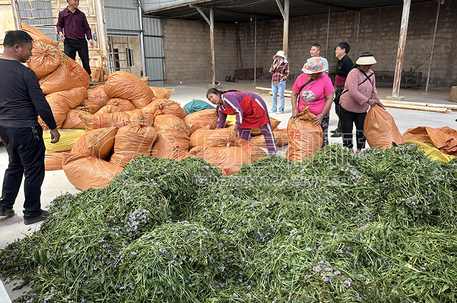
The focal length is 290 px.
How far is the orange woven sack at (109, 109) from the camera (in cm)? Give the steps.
Opposite edges: (95, 112), (123, 110)
Real size ≈ 39.2 cm
Apparent size = √((123 - 95)² + (112 - 110)²) = 28 px
Depth = focal length × real size / apparent size = 290 × 39.2 / 28 = 406.0 cm
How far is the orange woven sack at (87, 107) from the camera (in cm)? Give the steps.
Opposite edges: (74, 109), (100, 107)
Real size ≈ 36.7 cm
Apparent size = √((100 - 74)² + (109 - 107)²) = 26 px
Depth = focal length × real size / apparent size = 290 × 36.7 / 26 = 409.3 cm
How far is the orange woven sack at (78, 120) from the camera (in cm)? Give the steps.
Opposite edges: (61, 128), (92, 114)
Real size ≈ 42.0 cm
Apparent size = √((92 - 61)² + (128 - 114)²) = 34 px
Depth = focal length × real size / apparent size = 290 × 42.0 / 34 = 358.2 cm
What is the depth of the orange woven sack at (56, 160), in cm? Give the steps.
Opposite edges: (45, 152), (69, 152)
Real size ≈ 30.0 cm
Apparent size = 69 - 45 = 24 px
Depth = focal length × real size / apparent size = 290 × 30.0 / 24 = 362.5 cm
